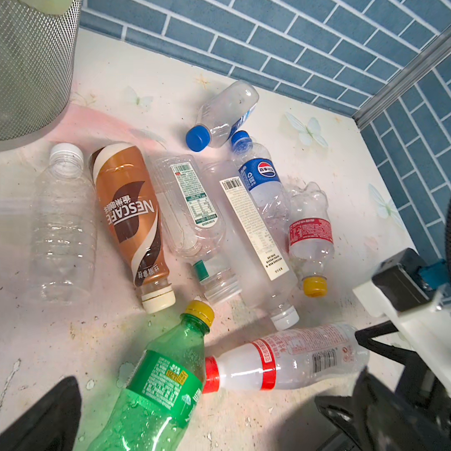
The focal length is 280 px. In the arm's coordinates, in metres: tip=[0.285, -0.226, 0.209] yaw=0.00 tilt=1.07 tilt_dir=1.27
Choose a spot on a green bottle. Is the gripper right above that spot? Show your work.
Green bottle: at (160, 384)
Going straight down, the gripper lands at: (106, 396)
Gap right in the picture: about 0.028 m
Gap up in the picture: about 0.007 m
Picture right, in the arm's axes = (cos(yaw), sin(yaw)) = (cos(0.00), sin(0.00)) = (1.000, 0.000)
Picture up, in the arm's axes = (-sin(yaw), cos(yaw)) = (0.000, 1.000)
Move = gap right * picture right + gap up * picture up = 0.028 * (1.000, 0.000) + 0.007 * (0.000, 1.000) = (0.028, 0.007) m
New position = tip + move = (0.285, -0.226) + (0.028, 0.007) = (0.313, -0.219) m
Distance to move = sqrt(0.028^2 + 0.007^2) = 0.029 m
Lined up (within 0.02 m)? 0.029 >= 0.02, so no
